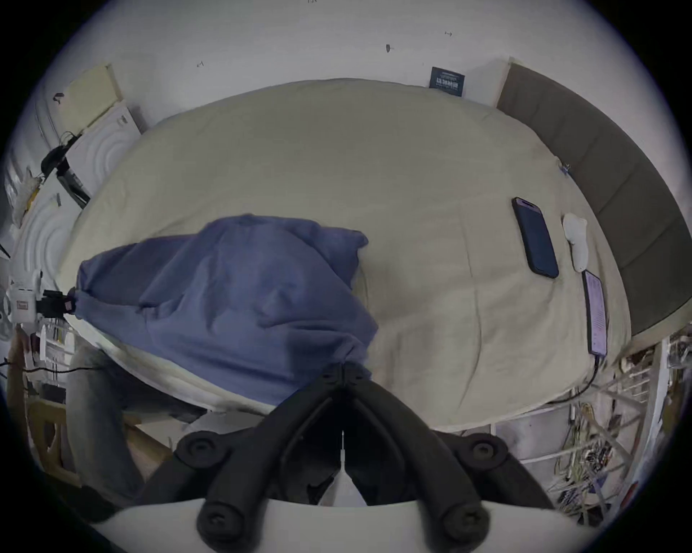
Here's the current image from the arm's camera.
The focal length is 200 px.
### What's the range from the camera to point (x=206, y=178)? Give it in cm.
29.1 centimeters

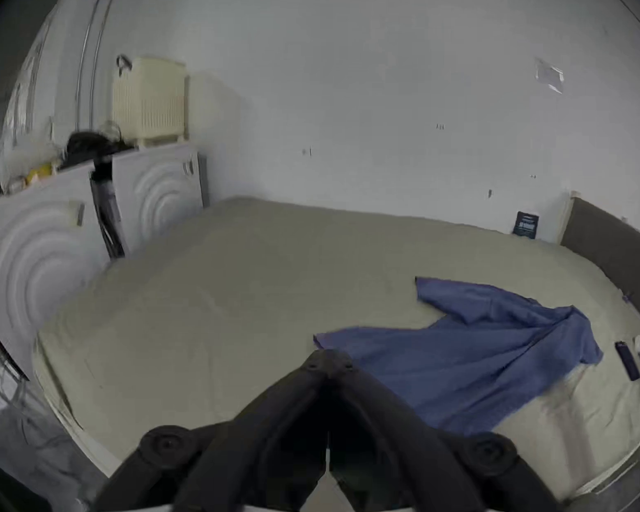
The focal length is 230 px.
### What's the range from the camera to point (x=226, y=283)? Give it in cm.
52.7 centimeters

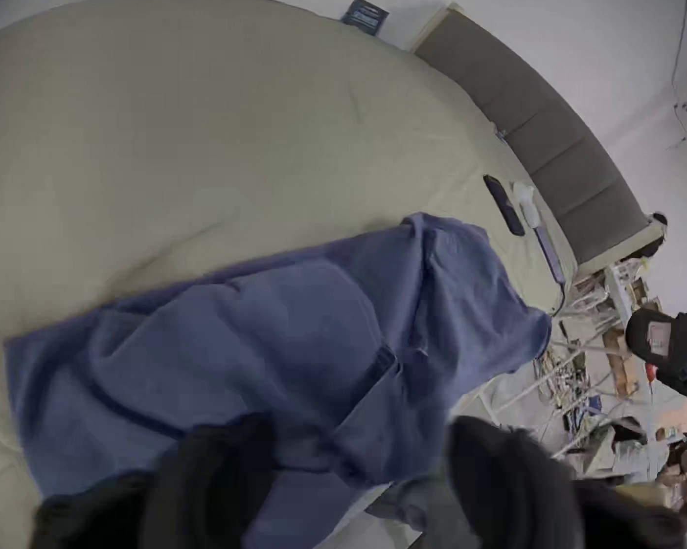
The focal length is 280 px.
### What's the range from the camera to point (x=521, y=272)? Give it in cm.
47.4 centimeters

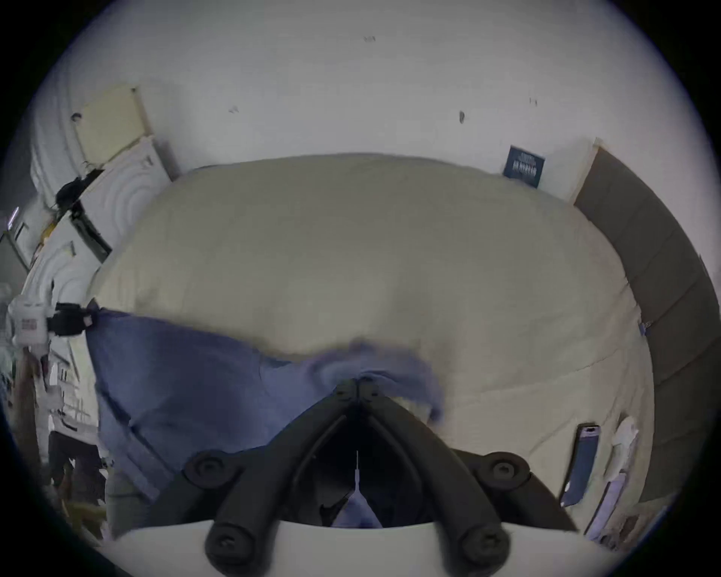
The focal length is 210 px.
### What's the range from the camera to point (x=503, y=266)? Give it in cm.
35.9 centimeters

